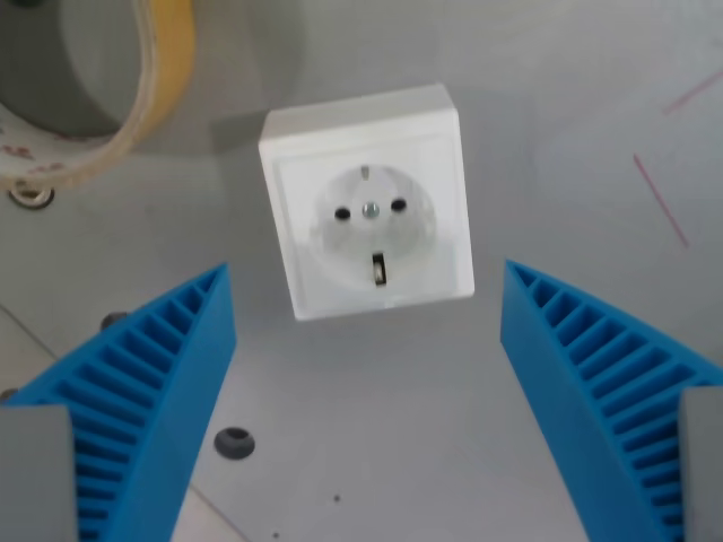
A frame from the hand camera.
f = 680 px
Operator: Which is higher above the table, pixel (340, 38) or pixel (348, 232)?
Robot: pixel (348, 232)
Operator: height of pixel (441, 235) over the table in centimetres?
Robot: 5.0 cm
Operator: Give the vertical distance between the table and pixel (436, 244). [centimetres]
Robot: 5.0 cm
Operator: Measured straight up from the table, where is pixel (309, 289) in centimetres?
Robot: 4.9 cm
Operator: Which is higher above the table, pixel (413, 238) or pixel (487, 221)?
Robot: pixel (413, 238)
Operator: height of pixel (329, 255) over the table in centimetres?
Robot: 4.4 cm
